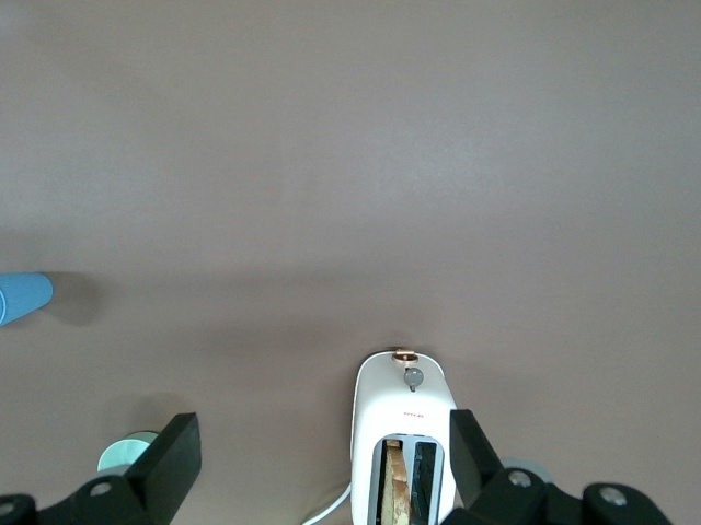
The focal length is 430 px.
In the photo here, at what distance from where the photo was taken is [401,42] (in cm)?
59.4

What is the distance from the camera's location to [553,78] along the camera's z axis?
1.943 feet

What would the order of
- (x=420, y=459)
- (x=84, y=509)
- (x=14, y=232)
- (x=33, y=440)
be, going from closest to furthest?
(x=84, y=509), (x=420, y=459), (x=14, y=232), (x=33, y=440)

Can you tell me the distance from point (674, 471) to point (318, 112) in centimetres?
78.7

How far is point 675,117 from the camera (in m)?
0.592

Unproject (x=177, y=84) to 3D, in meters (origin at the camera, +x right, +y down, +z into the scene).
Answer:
(-0.256, -0.263, 0.614)

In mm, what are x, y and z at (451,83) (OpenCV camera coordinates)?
(140, -257, 599)

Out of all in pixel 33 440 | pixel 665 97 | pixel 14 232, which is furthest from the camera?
pixel 33 440

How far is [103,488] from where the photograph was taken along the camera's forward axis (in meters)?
0.103

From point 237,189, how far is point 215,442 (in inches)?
16.32

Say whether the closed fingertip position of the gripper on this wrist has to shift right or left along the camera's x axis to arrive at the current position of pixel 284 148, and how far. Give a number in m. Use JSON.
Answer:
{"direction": "left", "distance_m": 0.091}

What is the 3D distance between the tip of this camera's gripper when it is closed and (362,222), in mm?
485

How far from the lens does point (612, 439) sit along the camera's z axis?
26.13 inches

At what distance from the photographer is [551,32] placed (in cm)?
58.4

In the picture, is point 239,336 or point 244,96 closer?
point 244,96

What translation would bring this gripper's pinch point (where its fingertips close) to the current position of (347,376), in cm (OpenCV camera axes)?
(0.2, 11.8, 50.5)

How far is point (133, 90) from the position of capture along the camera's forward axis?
618mm

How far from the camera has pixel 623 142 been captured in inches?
23.62

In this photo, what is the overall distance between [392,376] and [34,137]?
0.638 meters

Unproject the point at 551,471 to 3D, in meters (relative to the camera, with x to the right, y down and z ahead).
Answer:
(0.319, 0.335, 0.676)

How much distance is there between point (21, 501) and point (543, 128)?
2.173 ft

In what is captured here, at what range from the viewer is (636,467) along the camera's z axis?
0.669m

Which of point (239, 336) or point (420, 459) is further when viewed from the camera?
point (239, 336)

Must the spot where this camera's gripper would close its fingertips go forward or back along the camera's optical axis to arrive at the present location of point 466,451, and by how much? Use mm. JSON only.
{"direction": "back", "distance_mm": 39}

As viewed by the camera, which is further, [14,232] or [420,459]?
[14,232]

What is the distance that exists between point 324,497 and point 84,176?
638mm

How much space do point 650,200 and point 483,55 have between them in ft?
1.050
